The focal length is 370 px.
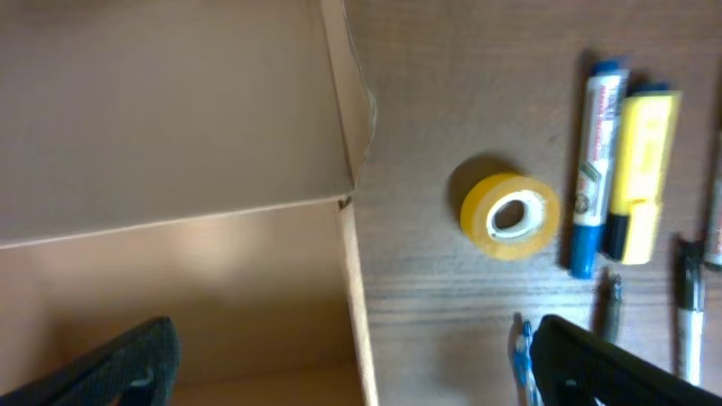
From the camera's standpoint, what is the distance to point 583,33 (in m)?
0.22

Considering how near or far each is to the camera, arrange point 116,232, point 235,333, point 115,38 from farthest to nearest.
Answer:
point 235,333
point 116,232
point 115,38

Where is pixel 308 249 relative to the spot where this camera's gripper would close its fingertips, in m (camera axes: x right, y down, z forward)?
(-0.034, -0.005, 0.141)

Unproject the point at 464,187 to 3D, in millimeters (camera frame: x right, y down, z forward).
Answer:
(65, -11, 237)

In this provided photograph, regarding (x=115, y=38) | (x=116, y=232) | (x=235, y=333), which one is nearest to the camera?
(x=115, y=38)

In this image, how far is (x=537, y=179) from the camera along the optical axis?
22.3cm

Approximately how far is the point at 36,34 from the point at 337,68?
16.2 cm

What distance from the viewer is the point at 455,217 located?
0.24 m

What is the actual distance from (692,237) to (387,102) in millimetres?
243

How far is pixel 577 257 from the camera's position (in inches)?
9.70

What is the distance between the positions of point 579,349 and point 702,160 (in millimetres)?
264

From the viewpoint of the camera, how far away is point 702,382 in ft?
0.96

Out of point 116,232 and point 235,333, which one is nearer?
point 116,232

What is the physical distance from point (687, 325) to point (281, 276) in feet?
0.98

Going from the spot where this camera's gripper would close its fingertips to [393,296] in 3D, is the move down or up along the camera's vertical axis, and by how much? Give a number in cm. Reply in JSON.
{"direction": "down", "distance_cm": 2.9}

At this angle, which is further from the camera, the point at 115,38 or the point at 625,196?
the point at 625,196

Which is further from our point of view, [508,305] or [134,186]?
[508,305]

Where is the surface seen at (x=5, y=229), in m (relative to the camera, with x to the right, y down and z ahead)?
(-0.211, 0.015, 0.214)

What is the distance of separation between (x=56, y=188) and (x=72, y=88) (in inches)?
2.33

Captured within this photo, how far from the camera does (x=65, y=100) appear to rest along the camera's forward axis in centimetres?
20.3

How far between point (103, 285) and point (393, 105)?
0.21 meters

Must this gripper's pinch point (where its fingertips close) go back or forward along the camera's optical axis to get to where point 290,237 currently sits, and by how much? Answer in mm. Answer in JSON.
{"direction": "forward", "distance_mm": 138}

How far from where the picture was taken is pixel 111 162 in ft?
0.70

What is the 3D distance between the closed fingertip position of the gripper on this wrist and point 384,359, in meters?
0.18

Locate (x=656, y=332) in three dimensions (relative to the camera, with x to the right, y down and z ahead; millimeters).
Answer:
(225, 98, 278)

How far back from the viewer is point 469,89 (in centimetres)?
22.4

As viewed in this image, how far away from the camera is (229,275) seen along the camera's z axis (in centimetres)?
23.4
